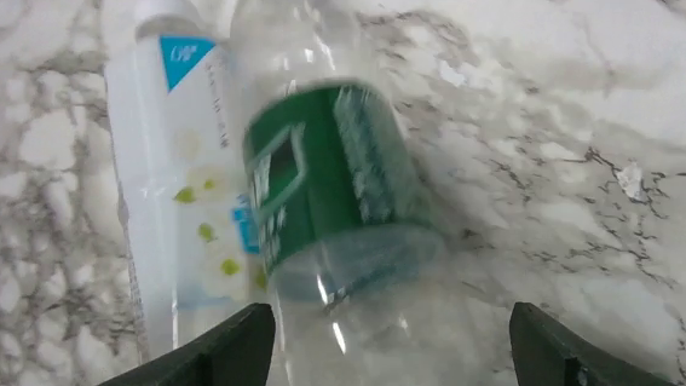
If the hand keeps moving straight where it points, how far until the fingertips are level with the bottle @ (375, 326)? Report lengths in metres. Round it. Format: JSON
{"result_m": 0.03}
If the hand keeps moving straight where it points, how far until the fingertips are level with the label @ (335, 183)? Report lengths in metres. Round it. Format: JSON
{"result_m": 0.04}
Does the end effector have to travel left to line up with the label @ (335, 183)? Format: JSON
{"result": true}
